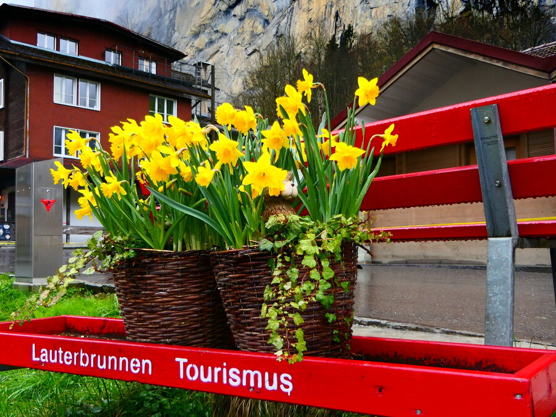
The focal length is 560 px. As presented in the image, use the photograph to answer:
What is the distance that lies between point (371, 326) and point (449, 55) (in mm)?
7298

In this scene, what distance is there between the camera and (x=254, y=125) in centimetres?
152

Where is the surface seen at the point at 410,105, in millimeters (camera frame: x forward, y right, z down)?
(11277, 2655, -2067)

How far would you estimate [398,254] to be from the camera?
36.9 ft

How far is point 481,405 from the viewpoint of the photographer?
1.06m

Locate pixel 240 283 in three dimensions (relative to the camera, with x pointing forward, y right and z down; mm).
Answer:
(1442, -95, 193)

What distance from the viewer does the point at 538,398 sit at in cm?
108

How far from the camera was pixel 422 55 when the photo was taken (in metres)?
9.65

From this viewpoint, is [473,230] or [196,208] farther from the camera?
[473,230]

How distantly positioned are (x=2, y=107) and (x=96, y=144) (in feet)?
97.4

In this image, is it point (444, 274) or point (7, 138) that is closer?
point (444, 274)

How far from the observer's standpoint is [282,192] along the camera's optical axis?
1519 mm

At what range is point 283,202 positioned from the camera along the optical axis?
5.05 feet

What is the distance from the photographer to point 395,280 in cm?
779

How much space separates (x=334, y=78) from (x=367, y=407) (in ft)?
102

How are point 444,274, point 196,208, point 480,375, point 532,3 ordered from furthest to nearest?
point 532,3, point 444,274, point 196,208, point 480,375

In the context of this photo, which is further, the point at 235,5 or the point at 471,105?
the point at 235,5

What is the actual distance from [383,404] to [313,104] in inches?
1112

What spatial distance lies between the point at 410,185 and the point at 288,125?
738 mm

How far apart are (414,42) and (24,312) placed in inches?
1227

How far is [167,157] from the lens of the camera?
1.54m

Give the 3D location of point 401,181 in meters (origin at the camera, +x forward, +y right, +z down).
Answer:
(2.04, 0.45, -0.10)

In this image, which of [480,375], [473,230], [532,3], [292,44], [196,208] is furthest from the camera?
[292,44]
